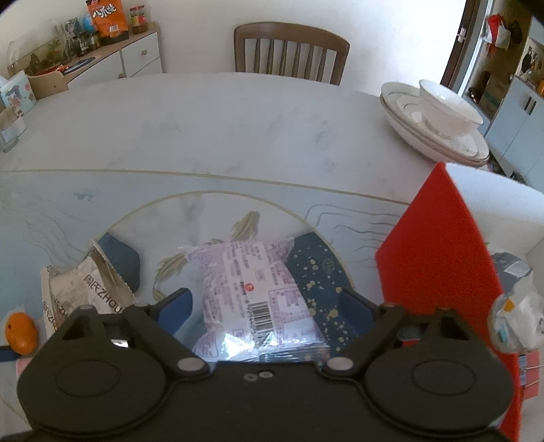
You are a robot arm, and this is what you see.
The z-distance from the camera to the pink-and-white snack packet at x=253, y=288 is 0.140 m.
The extra depth of the round patterned table at x=204, y=129 over the point at x=130, y=265 is 0.113 m.
The wooden chair at x=292, y=34 is at a depth of 0.762 m.
The foil bag at x=81, y=288 is at a depth of 0.135 m.
The point at x=317, y=61 appears at a camera distance of 0.841 m.
In this photo, of the bowl at x=438, y=126 and the red box at x=438, y=258, the one closer to the camera is the red box.
The estimated distance from the point at x=105, y=235 to the pink-and-white snack packet at x=253, y=288 is 0.162 m.
The scene depth at the point at x=354, y=287 is 0.192 m.
